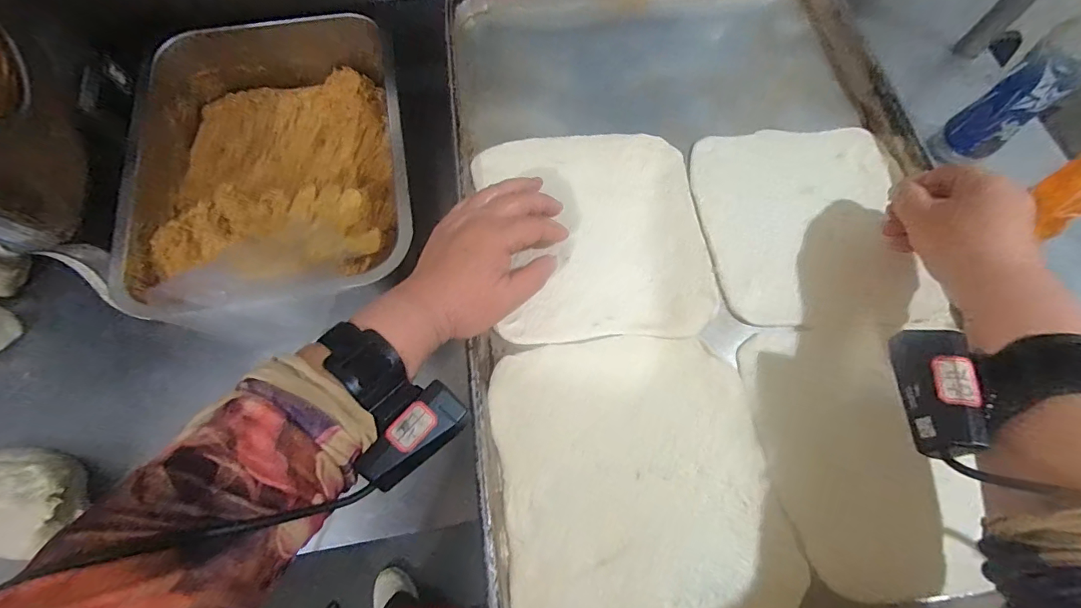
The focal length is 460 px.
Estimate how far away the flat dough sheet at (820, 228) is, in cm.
39.3
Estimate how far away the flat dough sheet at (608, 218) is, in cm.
39.4
